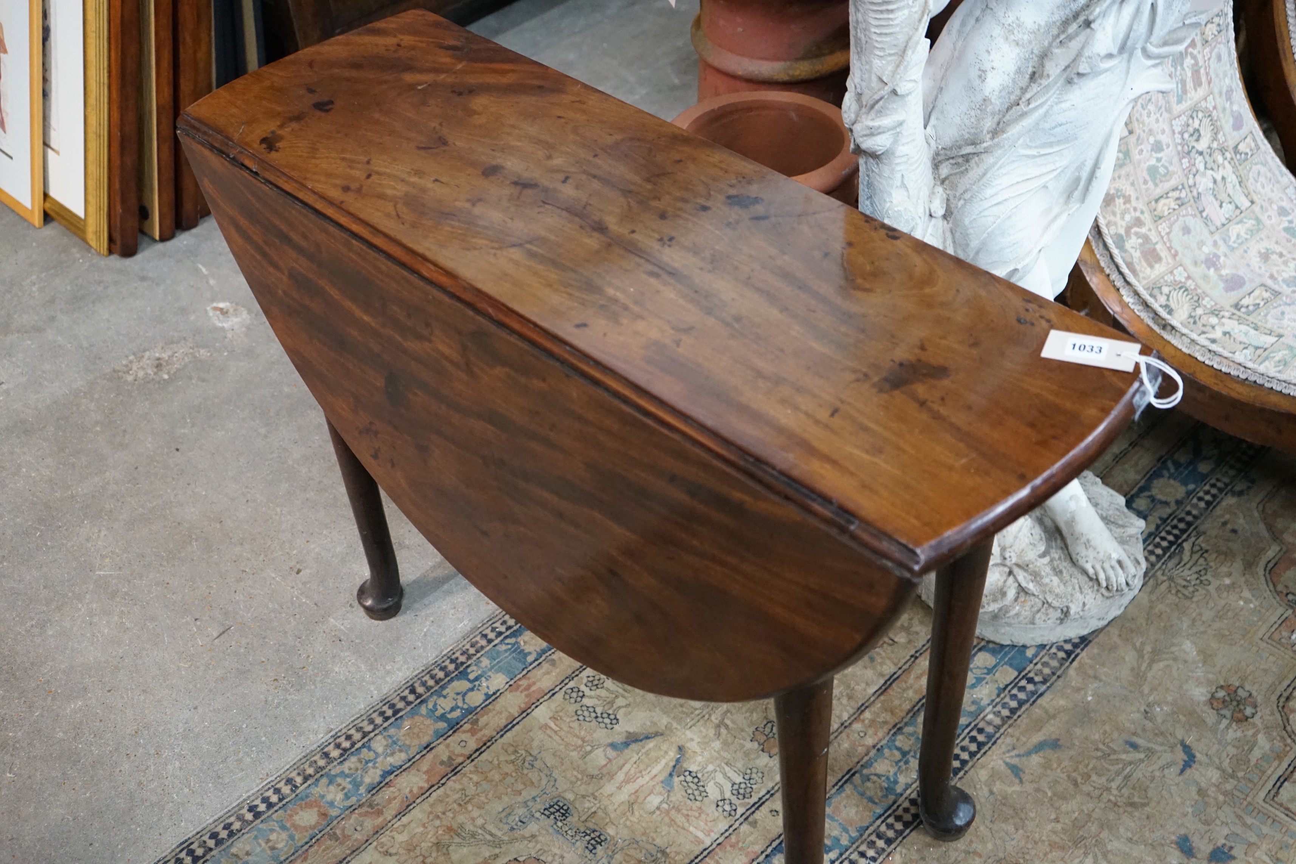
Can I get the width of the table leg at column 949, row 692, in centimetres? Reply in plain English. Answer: The real width of the table leg at column 949, row 692 is roughly 4.2 centimetres.
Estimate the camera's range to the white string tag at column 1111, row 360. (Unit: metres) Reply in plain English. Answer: Relative to the camera, the white string tag at column 1111, row 360 sits at a depth of 1.851 metres.
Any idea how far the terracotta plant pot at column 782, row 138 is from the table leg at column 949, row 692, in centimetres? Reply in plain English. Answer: The real-world distance between the terracotta plant pot at column 782, row 138 and the table leg at column 949, row 692 is approximately 108.3 centimetres.
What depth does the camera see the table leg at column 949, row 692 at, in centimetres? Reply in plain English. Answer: In camera coordinates, the table leg at column 949, row 692 has a depth of 220.0 centimetres.
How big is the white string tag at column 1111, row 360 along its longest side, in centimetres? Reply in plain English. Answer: Tip to tip, the white string tag at column 1111, row 360 measures about 14.9 centimetres.
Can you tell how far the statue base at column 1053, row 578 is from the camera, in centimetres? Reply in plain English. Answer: The distance between the lens and the statue base at column 1053, row 578 is 256.5 centimetres.
